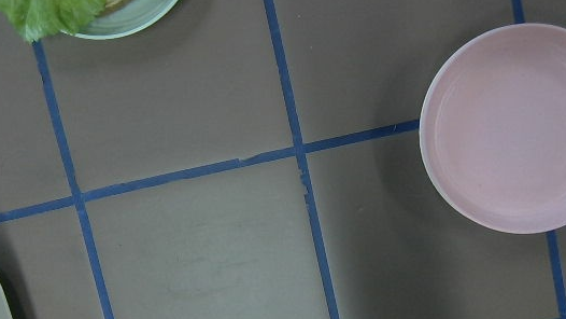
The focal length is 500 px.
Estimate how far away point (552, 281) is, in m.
0.533
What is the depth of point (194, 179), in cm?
52.9
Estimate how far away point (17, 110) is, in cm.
52.6
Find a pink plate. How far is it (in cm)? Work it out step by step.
Pixel: (525, 124)
Opposite edges: (526, 24), (526, 232)
Span in the image = 232 − 24 = 208 px
Actual span ≈ 20.0 cm
Distance = focal length × actual span / span in the image = 500 × 20.0 / 208 = 48.1 cm
